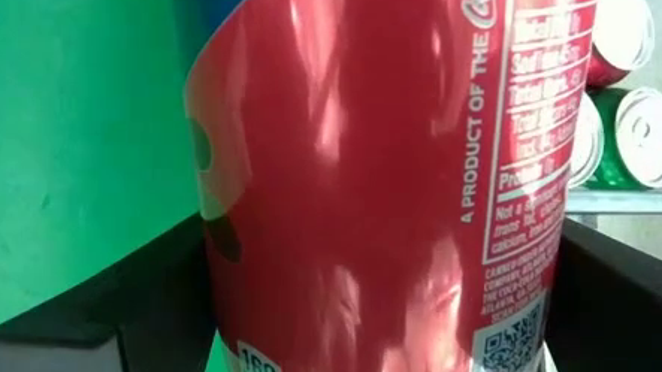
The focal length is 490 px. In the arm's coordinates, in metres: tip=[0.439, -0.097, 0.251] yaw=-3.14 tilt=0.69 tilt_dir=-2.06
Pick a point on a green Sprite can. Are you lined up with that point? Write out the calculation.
Green Sprite can: at (644, 150)
Going straight down, the gripper lands at: (384, 230)
Gap right in the image ~ 0.200 m
Gap up in the image ~ 0.055 m
Image right, in the arm's axes = (cos(yaw), sin(yaw)) = (cos(-3.14), sin(-3.14)) = (-1.000, -0.002)
Image up, in the arm's axes = (-sin(yaw), cos(yaw)) = (0.002, -1.000)
Move = gap right * image right + gap up * image up = 0.200 * (-1.000, -0.002) + 0.055 * (0.002, -1.000) = (-0.200, -0.055) m
Goal = tip + move = (0.439, -0.097) + (-0.200, -0.055) = (0.239, -0.152) m
Distance to move = sqrt((-0.200)**2 + (-0.055)**2) = 0.207 m
Lined up (within 0.02 m)? 0.207 >= 0.02, so no
